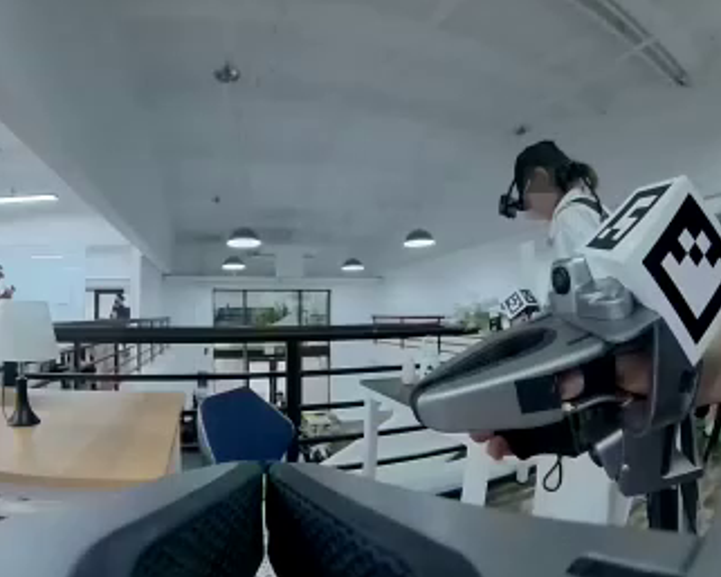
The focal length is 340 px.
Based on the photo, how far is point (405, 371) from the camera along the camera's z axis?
1662 mm

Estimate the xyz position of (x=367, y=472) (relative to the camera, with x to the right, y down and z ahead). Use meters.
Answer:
(0.069, 0.922, 1.612)

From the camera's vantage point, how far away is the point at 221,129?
13.385 ft

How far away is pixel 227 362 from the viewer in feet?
23.723

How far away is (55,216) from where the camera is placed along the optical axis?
4372mm

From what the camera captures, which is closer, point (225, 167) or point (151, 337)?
point (151, 337)

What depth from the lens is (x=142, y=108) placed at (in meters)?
3.279

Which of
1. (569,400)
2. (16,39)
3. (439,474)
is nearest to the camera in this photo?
(569,400)

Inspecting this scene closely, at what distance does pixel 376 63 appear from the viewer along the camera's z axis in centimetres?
338.0

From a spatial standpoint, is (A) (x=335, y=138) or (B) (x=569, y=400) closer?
(B) (x=569, y=400)

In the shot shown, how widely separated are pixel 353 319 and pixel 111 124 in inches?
267.64

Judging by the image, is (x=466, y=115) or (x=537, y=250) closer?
(x=466, y=115)

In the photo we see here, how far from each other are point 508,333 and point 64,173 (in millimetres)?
3032

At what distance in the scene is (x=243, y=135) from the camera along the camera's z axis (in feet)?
14.249

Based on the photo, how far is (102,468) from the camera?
1.709 ft

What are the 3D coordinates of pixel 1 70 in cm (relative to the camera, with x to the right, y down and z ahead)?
(-159.0, -109.6, 85.6)

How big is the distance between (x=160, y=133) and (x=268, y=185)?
2334mm

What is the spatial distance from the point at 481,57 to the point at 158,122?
3921mm

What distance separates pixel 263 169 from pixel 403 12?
133.94 inches

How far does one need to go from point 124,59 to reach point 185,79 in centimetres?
70.2

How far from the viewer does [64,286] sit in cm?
437.0

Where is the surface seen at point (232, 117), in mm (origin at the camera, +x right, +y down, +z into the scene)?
(-1548, -2246, 3906)

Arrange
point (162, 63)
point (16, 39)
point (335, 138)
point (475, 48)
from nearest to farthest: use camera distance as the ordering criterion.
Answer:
point (16, 39), point (162, 63), point (475, 48), point (335, 138)
